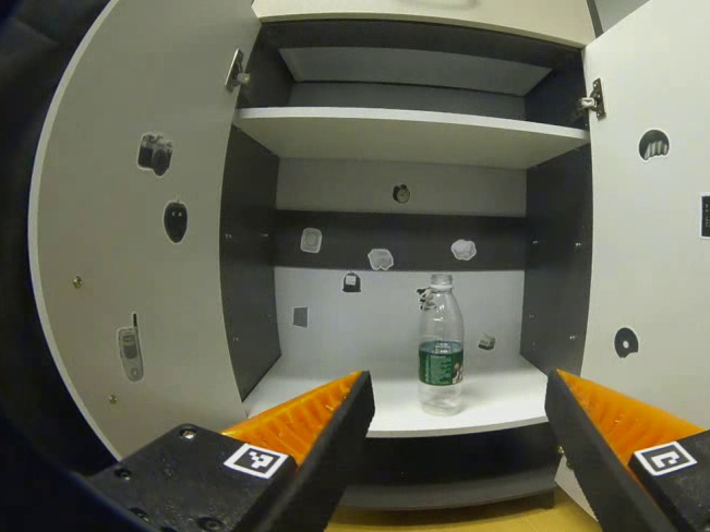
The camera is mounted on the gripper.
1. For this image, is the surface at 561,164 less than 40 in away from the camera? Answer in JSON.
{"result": true}
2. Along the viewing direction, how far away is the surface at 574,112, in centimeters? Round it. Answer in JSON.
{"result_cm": 37}
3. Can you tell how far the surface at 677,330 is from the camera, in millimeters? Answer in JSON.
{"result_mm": 197}
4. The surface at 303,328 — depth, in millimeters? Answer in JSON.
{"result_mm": 655}
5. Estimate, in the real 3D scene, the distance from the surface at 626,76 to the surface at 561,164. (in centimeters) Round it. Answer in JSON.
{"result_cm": 21}
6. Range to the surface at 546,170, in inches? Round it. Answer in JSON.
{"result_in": 19}
